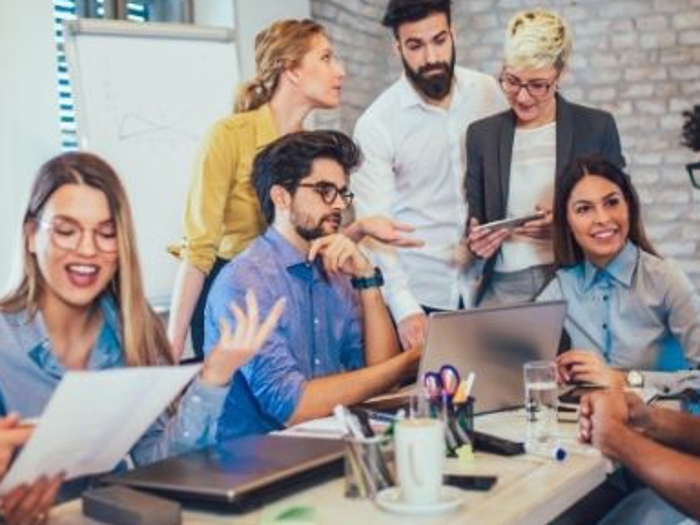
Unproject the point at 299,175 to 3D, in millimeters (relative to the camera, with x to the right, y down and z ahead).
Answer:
(-113, -195, 2564)

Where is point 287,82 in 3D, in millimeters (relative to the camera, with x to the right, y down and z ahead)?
(-179, -509, 3232)

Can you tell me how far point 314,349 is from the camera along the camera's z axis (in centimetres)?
256

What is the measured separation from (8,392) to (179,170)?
7.66ft

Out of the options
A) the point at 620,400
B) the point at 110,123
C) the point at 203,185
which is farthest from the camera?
the point at 110,123

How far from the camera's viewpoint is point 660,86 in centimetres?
512

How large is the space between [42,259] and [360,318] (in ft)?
3.15

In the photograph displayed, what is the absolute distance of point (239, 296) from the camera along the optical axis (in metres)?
2.43

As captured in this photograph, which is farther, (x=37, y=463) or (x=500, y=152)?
(x=500, y=152)

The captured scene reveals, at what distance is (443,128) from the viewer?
11.0 ft

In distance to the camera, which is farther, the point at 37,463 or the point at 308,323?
the point at 308,323

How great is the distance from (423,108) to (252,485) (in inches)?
77.9

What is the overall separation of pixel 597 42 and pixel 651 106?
378mm

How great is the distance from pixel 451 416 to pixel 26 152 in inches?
92.8

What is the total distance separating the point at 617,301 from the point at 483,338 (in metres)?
0.64

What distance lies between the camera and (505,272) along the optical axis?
3163 mm

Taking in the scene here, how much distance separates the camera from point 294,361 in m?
2.32

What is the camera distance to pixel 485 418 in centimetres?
222

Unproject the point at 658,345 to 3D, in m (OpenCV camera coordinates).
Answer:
(0.71, 0.19, 2.68)

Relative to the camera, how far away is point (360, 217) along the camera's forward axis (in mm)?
3081

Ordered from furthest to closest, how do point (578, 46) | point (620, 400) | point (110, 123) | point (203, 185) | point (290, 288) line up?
point (578, 46), point (110, 123), point (203, 185), point (290, 288), point (620, 400)

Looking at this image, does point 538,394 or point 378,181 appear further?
point 378,181

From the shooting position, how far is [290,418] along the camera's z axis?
225cm
